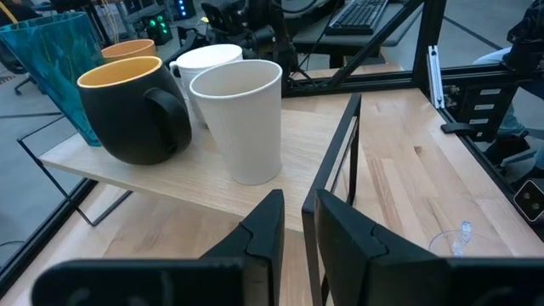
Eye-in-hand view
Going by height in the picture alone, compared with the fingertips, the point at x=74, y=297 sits lower.
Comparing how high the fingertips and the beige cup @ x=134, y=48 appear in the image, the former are lower.
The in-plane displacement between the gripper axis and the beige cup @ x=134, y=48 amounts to 222 millimetres to the left and 68 millimetres up.
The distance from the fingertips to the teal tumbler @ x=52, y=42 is 352 millimetres.
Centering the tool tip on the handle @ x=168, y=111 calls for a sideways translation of 112 millimetres to the left.
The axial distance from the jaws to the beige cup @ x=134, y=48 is 347 millimetres.
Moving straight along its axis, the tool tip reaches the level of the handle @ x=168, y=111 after 165 millimetres.
